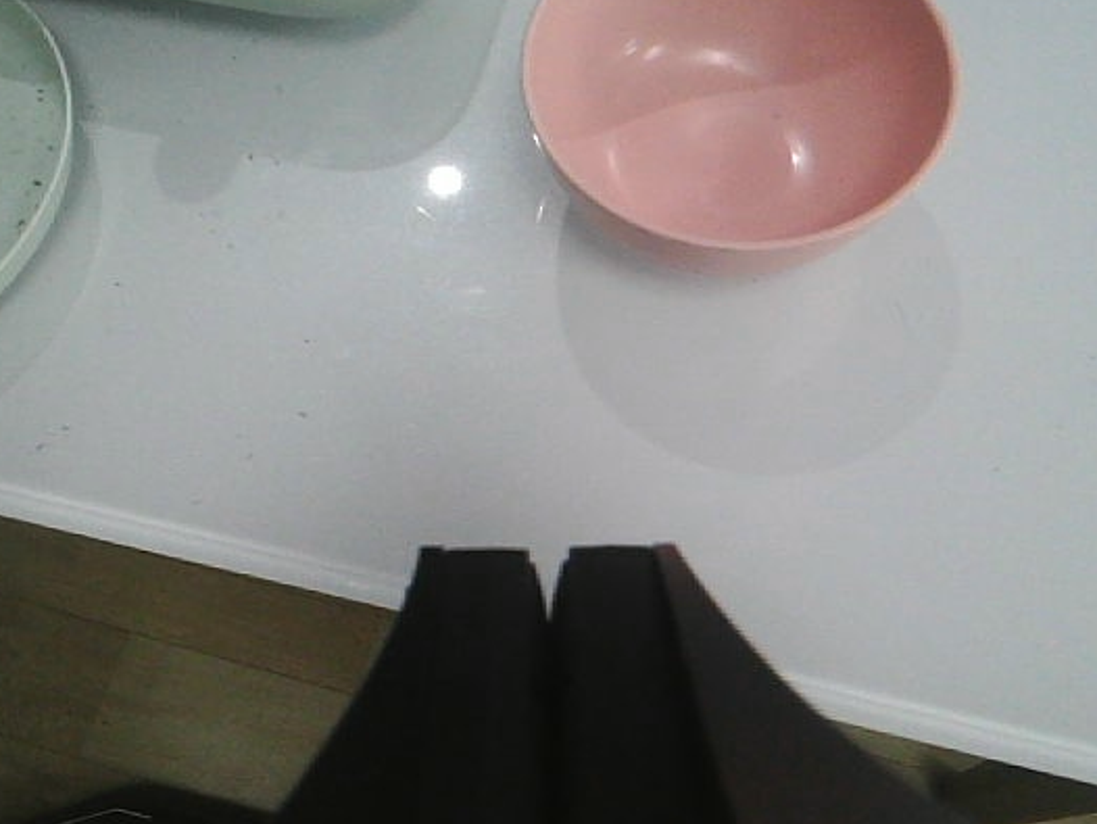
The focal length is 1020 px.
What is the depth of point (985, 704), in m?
0.296
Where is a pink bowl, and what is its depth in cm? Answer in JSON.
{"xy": [741, 80], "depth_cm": 37.8}
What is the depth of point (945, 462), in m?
0.326
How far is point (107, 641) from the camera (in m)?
1.059
